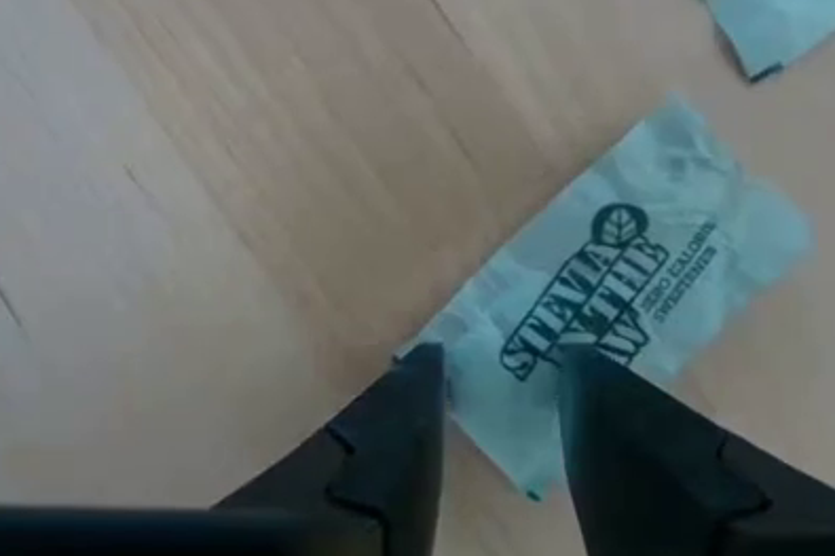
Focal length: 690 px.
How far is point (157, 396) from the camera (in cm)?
11.0
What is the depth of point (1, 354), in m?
0.108
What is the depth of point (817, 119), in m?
0.112
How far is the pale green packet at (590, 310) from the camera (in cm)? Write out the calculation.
Physical size ≈ 6.3 cm
Endpoints: (465, 431), (740, 166)
Size in the image = √((740 - 465)² + (431 - 166)²) = 382 px
Distance from the camera = focal length · physical size / size in the image = 690 · 6.3 / 382 = 11.4 cm
